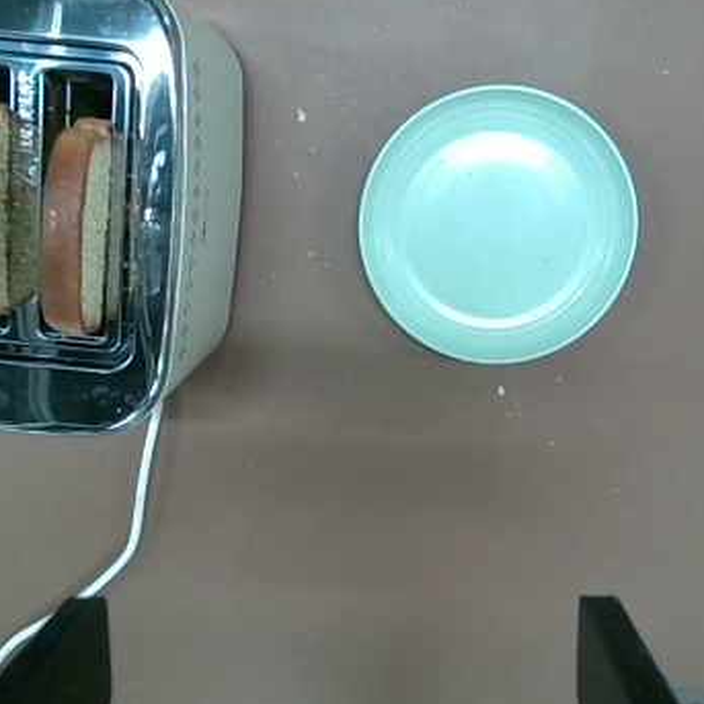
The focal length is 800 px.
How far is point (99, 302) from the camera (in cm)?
40.2
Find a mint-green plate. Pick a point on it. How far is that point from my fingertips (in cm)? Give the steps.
Where the fingertips would meet: at (346, 613), depth: about 16.4 cm
Mint-green plate: at (497, 220), depth: about 58.1 cm
Ahead = object depth - fingertip depth = 58.1 - 16.4 = 41.7 cm
Right of the fingertips: about 8.4 cm
Down from the fingertips: about -12.9 cm
Distance = sqrt(ahead^2 + right^2 + down^2) = sqrt(41.7^2 + 8.4^2 + (-12.9)^2) = 44.5 cm
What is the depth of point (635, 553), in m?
0.636
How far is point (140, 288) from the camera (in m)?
0.417
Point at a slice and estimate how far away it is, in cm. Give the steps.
Position in the image: (76, 185)
Edges: (70, 333), (80, 120)
Apparent size = sqrt((80 - 70)^2 + (333 - 120)^2) = 213 px
Real size: about 10.4 cm
Distance from the camera = focal length * real size / apparent size = 800 * 10.4 / 213 = 39.1 cm
